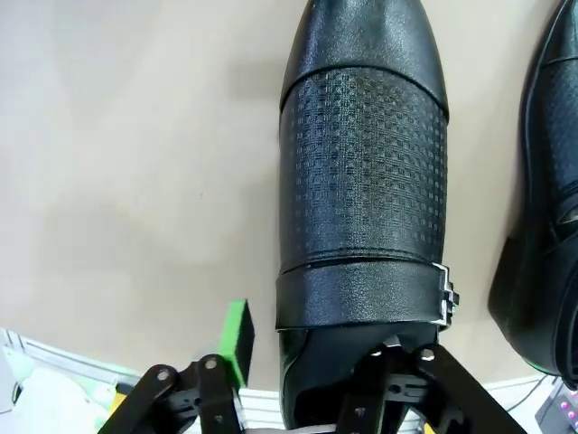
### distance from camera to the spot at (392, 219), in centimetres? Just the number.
11.3

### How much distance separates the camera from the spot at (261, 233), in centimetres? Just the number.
18.8

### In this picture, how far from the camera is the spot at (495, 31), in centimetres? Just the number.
14.8

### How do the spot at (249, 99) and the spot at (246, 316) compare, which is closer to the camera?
spot at (246, 316)

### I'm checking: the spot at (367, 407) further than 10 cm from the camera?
No.

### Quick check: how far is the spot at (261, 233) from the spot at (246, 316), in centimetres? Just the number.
6.6

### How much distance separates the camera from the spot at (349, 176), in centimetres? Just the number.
11.5

